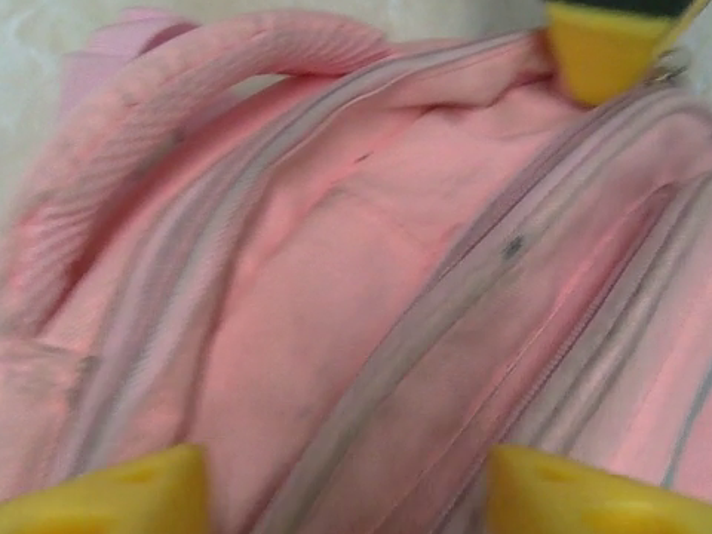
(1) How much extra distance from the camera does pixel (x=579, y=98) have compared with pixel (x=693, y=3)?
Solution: 0.032 metres
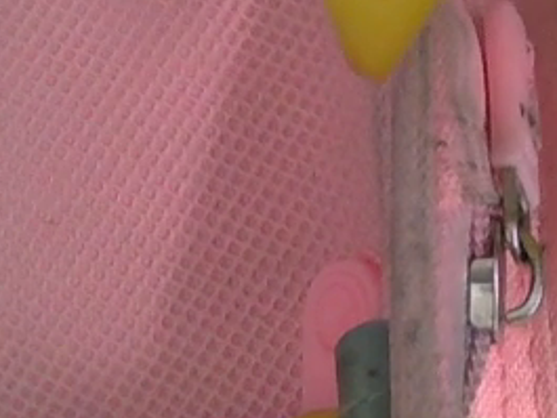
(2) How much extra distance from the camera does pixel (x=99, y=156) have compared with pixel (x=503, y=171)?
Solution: 0.033 metres
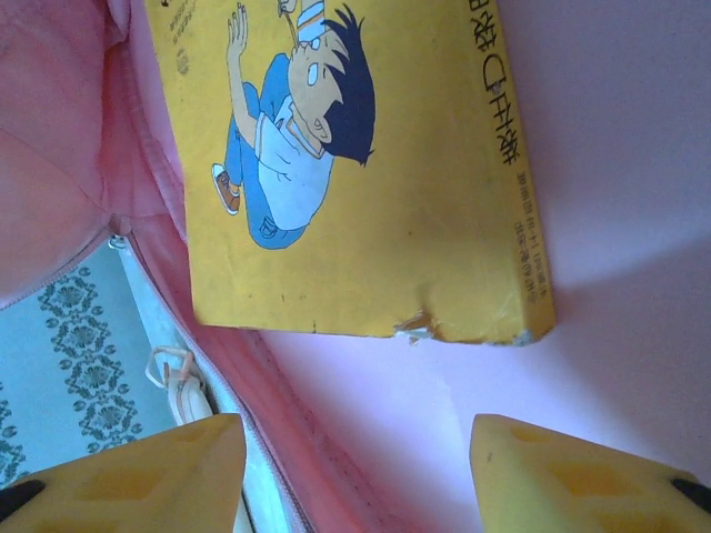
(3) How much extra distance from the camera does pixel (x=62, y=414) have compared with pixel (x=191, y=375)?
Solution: 0.143 metres
